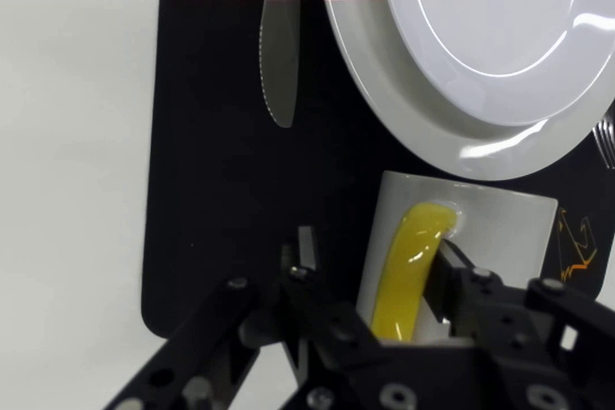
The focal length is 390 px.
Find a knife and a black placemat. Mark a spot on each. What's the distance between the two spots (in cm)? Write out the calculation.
Knife: pixel (279, 68), depth ≈ 19.9 cm
Black placemat: pixel (226, 171), depth ≈ 19.8 cm
Gap across the image ≈ 5.9 cm
Depth gap = 19.9 − 19.8 = 0.1 cm
Distance = √(gap across the image² + depth gap²) = √(5.9² + 0.1²) = 5.9 cm
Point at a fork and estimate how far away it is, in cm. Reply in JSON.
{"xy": [607, 143], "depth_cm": 29.6}
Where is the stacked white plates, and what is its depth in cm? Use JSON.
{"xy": [425, 108], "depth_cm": 20.7}
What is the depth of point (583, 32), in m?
0.241
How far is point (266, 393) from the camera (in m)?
0.232
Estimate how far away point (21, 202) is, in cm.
16.9
